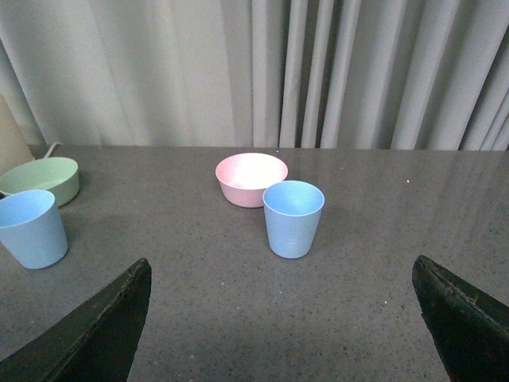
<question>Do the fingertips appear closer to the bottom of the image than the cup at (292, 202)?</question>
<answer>yes</answer>
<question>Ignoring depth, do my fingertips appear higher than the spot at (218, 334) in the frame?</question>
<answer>yes</answer>
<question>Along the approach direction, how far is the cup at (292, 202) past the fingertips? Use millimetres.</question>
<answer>297 millimetres</answer>
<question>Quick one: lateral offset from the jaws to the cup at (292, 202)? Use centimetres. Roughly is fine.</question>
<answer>4 centimetres right</answer>
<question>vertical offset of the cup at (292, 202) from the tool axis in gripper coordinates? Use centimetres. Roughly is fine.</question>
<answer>16 centimetres down</answer>
